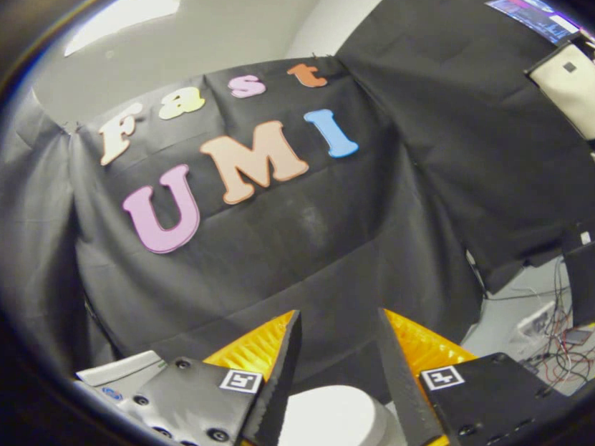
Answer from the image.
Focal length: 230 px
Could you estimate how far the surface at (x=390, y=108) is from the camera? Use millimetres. 979 mm
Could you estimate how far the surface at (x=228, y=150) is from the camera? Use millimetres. 778 mm
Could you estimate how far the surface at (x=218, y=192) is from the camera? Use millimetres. 742 mm
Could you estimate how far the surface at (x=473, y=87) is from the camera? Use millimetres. 577 mm
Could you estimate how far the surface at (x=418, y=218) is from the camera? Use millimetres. 817 mm
